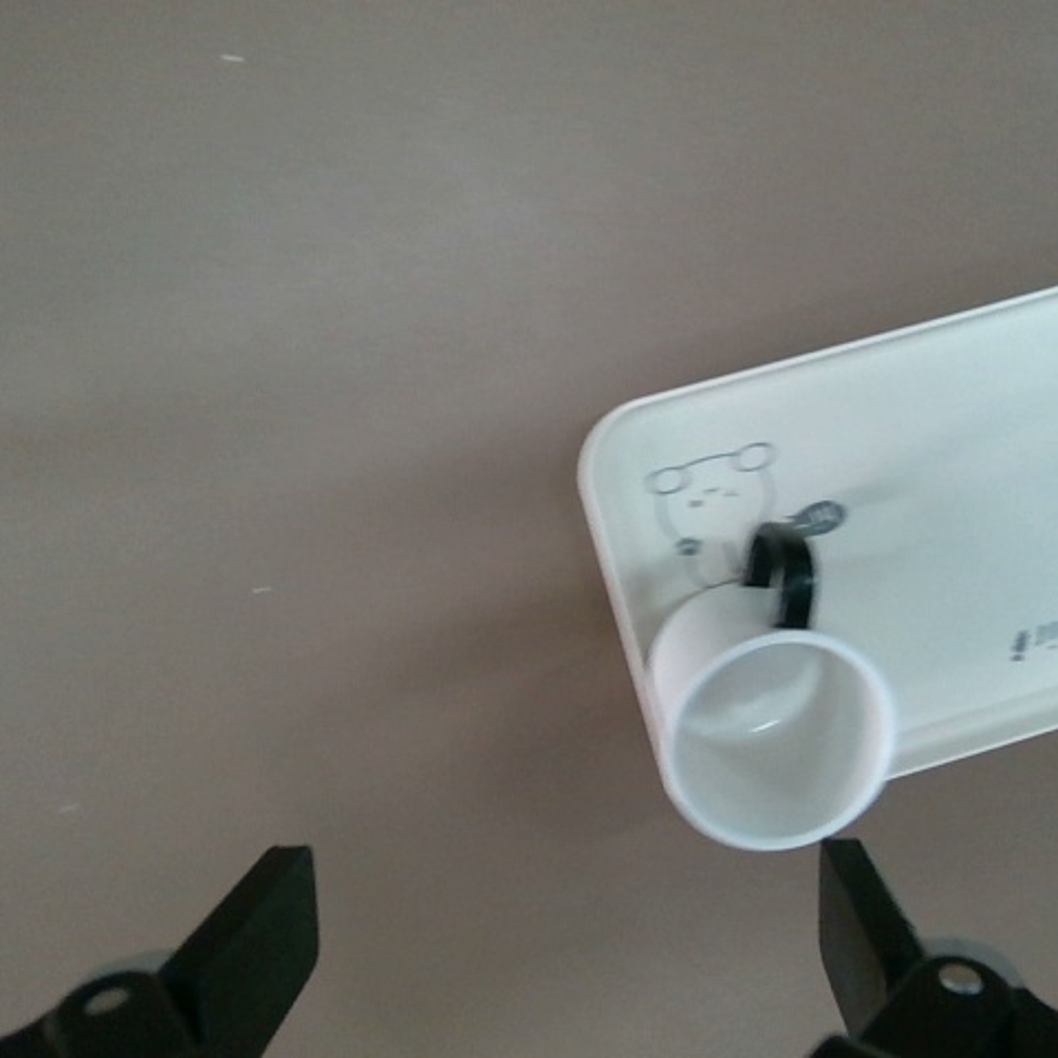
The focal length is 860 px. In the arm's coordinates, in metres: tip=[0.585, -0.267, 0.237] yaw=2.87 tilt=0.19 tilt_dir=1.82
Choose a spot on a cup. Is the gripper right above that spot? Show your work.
Cup: pixel (776, 739)
Spot straight below the gripper: (553, 543)
Error right in the image ~ 0.107 m
Error up in the image ~ -0.103 m
Image right, in the arm's axes = (cos(yaw), sin(yaw)) = (cos(2.87), sin(2.87)) = (-0.963, 0.268)
Image up, in the arm's axes = (-sin(yaw), cos(yaw)) = (-0.268, -0.963)
Move = error right * image right + error up * image up = 0.107 * (-0.963, 0.268) + (-0.103) * (-0.268, -0.963) = (-0.075, 0.128) m
Goal = tip + move = (0.585, -0.267) + (-0.075, 0.128) = (0.510, -0.139) m
Length of the move = sqrt((-0.075)**2 + 0.128**2) = 0.148 m
Lined up (within 0.02 m)? 0.148 >= 0.02, so no
